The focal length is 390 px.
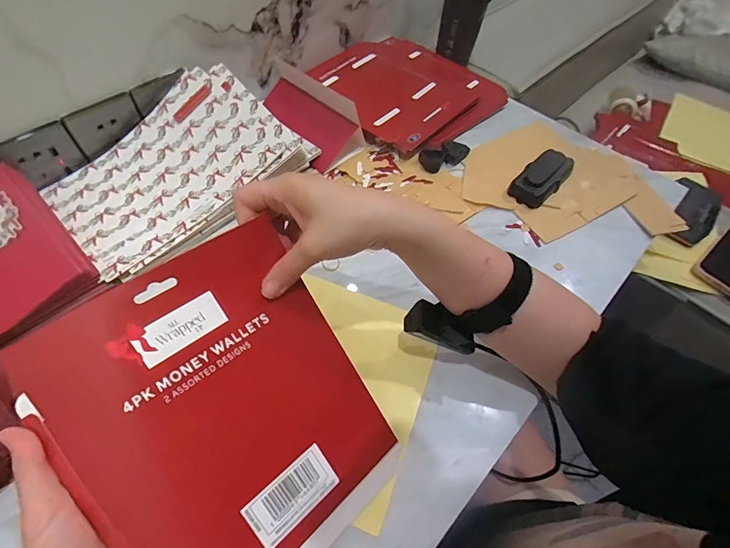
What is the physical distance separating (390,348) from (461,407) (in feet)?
0.302

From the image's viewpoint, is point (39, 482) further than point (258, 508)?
No

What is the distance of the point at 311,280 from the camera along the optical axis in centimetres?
44.8

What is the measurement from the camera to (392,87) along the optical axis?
2.186 feet

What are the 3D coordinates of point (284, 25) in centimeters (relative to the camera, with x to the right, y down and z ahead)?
(-12.5, -38.4, 60.6)

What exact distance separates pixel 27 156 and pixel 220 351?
1.263 feet

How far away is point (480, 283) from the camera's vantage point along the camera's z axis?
1.014 feet

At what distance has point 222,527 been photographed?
284 mm

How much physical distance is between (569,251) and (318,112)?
39.5 centimetres

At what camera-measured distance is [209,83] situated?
51.3cm

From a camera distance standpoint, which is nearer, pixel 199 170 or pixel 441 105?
pixel 199 170

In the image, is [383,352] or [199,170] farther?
[199,170]

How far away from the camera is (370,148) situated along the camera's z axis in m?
0.597

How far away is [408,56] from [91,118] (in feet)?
1.726

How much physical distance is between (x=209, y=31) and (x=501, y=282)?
0.511 metres

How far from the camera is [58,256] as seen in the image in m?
0.393

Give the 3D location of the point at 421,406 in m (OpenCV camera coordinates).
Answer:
(0.055, 0.131, 0.387)

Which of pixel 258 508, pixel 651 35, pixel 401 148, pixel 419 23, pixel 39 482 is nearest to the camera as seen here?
pixel 39 482

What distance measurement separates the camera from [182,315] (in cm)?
28.8

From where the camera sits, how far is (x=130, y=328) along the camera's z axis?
0.894 ft

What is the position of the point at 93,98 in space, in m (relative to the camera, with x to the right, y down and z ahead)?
(-0.332, -0.215, 0.479)

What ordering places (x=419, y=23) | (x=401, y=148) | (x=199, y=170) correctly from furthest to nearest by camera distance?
1. (x=419, y=23)
2. (x=401, y=148)
3. (x=199, y=170)

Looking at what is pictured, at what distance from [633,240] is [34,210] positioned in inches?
27.95
